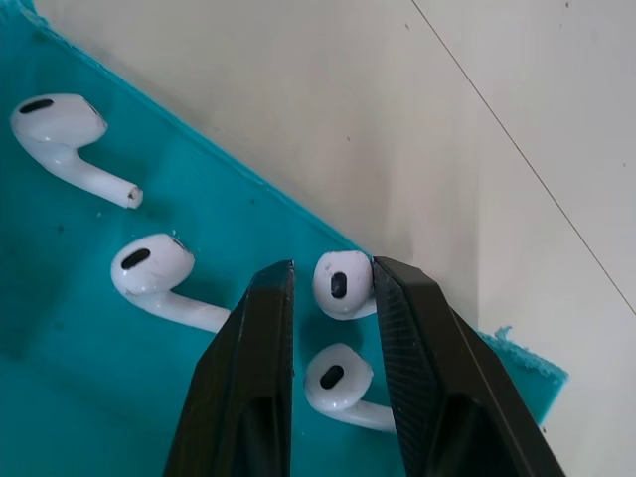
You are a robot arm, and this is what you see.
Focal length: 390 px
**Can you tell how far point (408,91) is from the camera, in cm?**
The depth is 12.3 centimeters.

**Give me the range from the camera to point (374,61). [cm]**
About 12.1 centimeters from the camera.

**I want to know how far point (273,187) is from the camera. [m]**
0.109 meters or so.

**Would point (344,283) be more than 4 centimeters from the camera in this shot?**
yes

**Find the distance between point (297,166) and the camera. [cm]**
About 11.3 centimeters from the camera.

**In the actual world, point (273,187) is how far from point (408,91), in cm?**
Around 5.4 centimeters.

